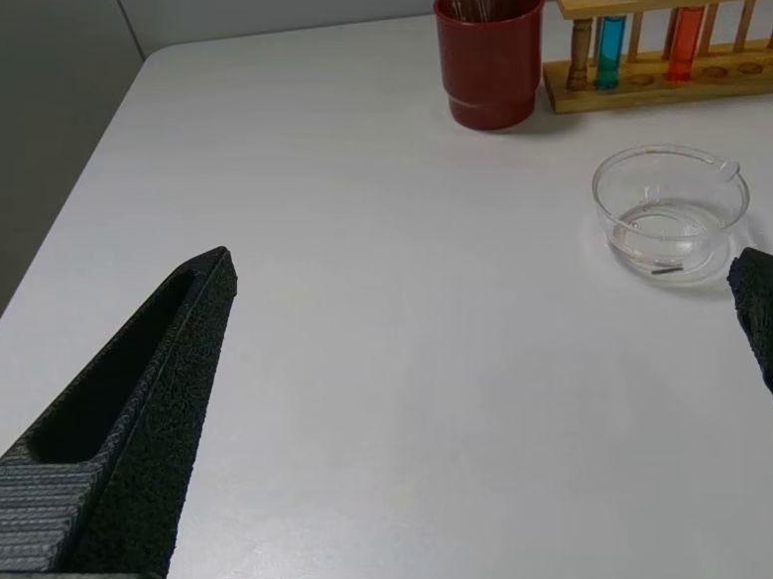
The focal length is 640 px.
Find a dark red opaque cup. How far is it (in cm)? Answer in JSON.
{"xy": [488, 50], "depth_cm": 45.0}
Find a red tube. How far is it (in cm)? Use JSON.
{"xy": [691, 12], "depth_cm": 46.5}
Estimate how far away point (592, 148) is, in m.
0.472
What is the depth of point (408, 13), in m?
0.665
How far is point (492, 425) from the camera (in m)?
0.319
